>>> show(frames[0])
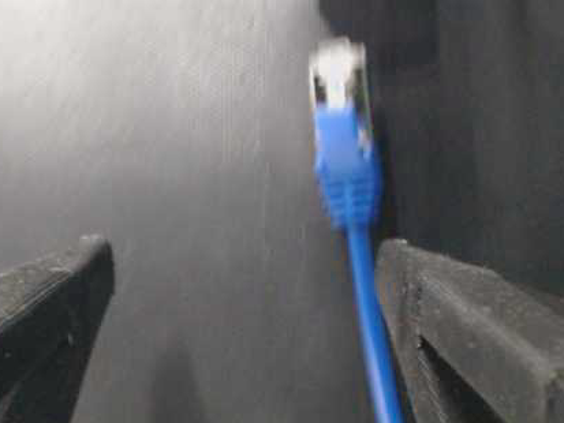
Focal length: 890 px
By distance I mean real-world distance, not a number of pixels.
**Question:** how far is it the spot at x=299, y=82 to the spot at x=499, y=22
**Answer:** 43 mm.

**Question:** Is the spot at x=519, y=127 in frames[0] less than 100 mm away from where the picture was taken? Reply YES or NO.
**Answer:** NO.

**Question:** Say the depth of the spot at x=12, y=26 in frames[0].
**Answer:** 194 mm.

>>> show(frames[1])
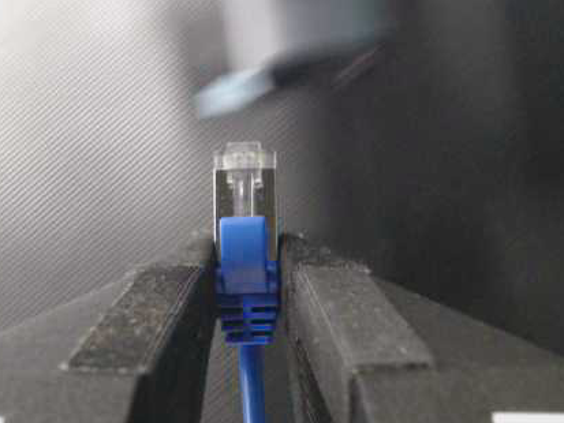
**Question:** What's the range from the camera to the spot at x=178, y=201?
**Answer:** 184 mm.

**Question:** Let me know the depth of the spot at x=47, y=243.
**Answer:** 185 mm.

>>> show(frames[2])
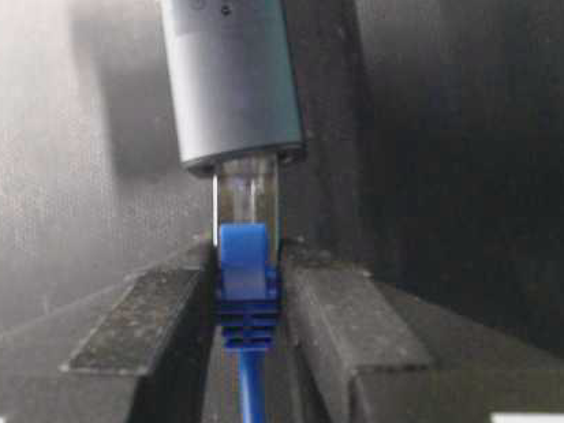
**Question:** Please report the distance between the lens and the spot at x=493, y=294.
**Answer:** 174 mm.

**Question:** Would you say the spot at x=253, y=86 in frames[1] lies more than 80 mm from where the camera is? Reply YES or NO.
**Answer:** YES.

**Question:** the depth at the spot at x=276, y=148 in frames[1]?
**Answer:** 183 mm.

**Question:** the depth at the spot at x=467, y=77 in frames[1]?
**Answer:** 181 mm.

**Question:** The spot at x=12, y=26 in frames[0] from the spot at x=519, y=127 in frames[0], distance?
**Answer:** 111 mm.

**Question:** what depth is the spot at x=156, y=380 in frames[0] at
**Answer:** 176 mm.

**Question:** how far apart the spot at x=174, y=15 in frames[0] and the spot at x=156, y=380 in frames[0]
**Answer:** 78 mm.

